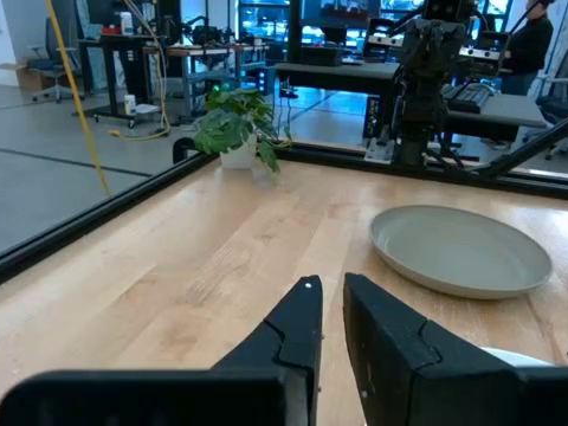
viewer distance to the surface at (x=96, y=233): 18 inches
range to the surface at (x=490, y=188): 26 inches
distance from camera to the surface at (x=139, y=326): 12 inches
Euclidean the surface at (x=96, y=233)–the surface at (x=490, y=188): 25 inches
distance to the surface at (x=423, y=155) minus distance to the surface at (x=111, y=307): 14 inches
